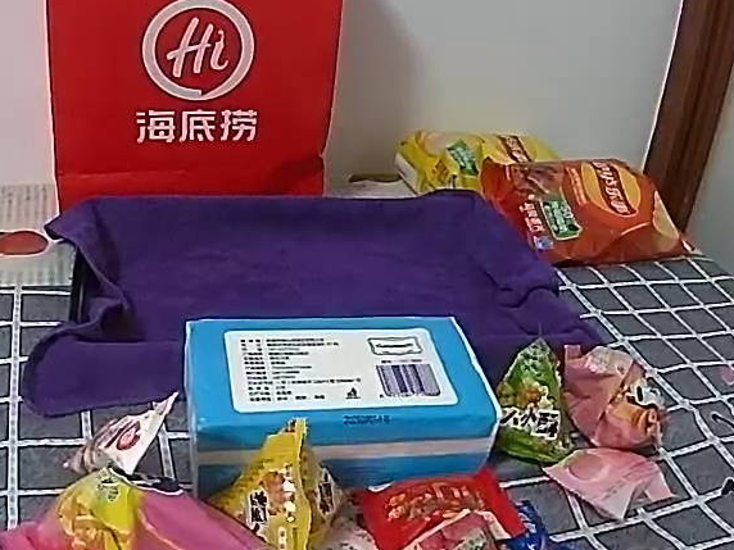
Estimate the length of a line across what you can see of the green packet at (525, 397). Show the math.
True span ≈ 6.6 cm
Edges: (518, 352), (537, 463)
Apparent span = √((537 - 518)² + (463 - 352)²) = 113 px
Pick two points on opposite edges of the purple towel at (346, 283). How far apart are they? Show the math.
True span ≈ 33.7 cm
Edges: (78, 306), (551, 267)
Apparent span = √((551 - 78)² + (306 - 267)²) = 475 px
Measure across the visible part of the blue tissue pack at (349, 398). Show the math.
True span ≈ 15.9 cm
Edges: (187, 408), (491, 390)
Apparent span = √((491 - 187)² + (408 - 390)²) = 305 px
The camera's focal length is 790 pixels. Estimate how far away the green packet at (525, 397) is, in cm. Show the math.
Distance from the camera = focal length × true span / apparent span = 790 × 6.6 / 113 = 46.1 cm
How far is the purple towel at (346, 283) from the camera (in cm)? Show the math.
Distance from the camera = focal length × true span / apparent span = 790 × 33.7 / 475 = 56.0 cm
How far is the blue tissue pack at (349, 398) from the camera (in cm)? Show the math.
Distance from the camera = focal length × true span / apparent span = 790 × 15.9 / 305 = 41.2 cm
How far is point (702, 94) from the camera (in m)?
0.80
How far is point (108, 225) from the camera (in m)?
0.60
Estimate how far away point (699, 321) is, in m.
0.59
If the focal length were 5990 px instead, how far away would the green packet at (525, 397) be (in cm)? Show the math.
Distance from the camera = focal length × true span / apparent span = 5990 × 6.6 / 113 = 349.9 cm
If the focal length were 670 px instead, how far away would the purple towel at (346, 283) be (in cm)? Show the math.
Distance from the camera = focal length × true span / apparent span = 670 × 33.7 / 475 = 47.5 cm
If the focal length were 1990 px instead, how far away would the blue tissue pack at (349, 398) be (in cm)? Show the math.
Distance from the camera = focal length × true span / apparent span = 1990 × 15.9 / 305 = 103.7 cm
